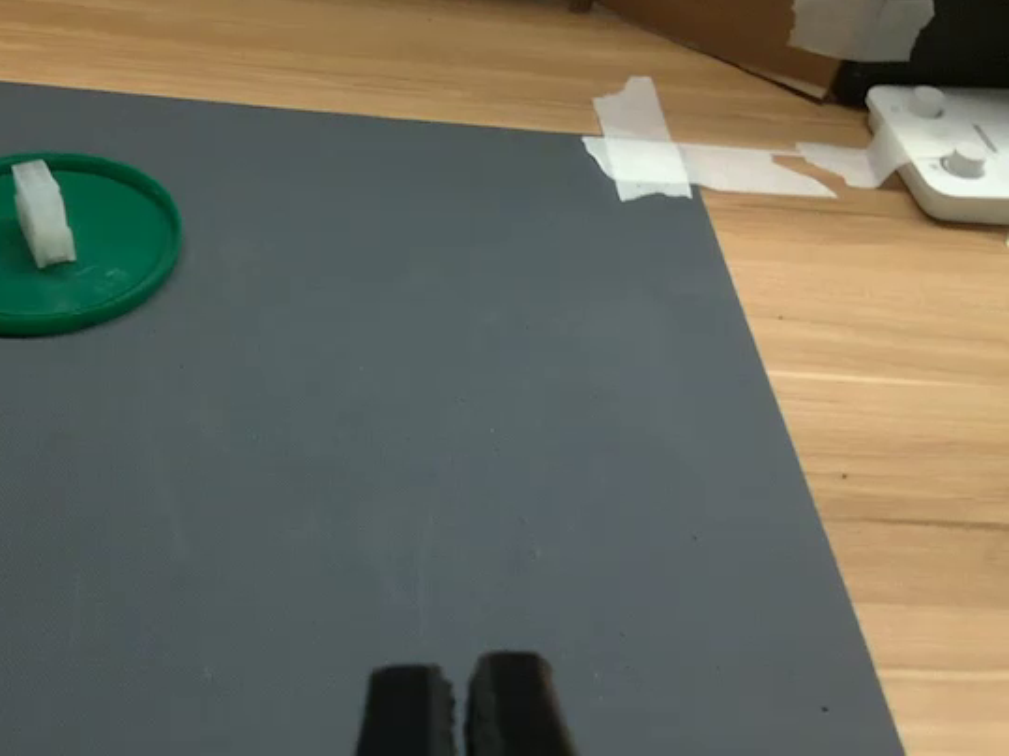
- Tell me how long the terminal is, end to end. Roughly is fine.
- Roughly 3cm at its longest.
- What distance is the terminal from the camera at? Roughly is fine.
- About 36cm.
